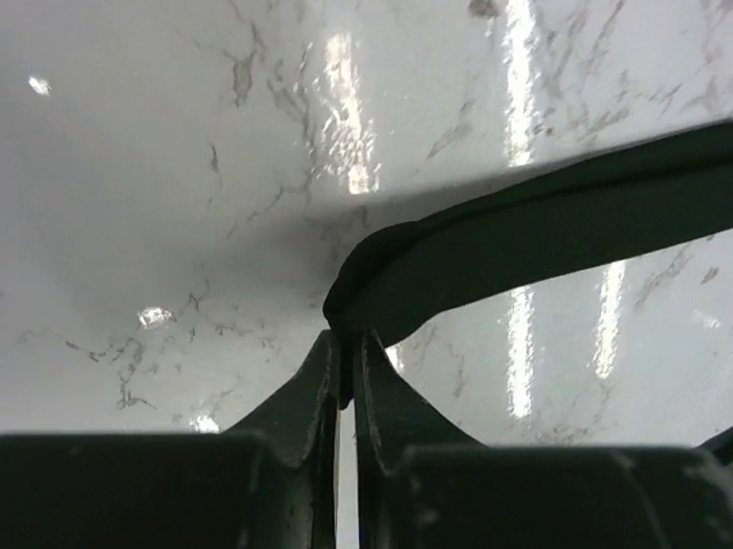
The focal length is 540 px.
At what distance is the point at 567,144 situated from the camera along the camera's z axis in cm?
18.8

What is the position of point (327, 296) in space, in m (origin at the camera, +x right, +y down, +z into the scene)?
(-0.013, 0.007, 0.172)

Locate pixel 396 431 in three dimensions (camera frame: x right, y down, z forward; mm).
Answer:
(4, 23, 78)

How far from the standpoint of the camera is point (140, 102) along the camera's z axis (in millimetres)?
126

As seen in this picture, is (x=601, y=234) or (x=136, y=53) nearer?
(x=136, y=53)

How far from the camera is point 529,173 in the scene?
186 mm

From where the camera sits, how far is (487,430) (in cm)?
23.9

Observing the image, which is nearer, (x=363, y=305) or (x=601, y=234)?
(x=363, y=305)

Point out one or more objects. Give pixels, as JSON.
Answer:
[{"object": "tie", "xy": [551, 231]}]

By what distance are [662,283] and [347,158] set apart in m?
0.175

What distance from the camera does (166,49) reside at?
0.404ft

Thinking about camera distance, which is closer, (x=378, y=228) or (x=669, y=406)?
(x=378, y=228)

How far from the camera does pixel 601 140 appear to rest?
0.194m

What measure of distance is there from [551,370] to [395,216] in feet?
0.390

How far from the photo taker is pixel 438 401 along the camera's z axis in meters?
0.217

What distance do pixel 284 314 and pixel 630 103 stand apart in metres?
0.143

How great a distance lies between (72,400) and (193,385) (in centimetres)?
3.4

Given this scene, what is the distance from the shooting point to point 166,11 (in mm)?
120
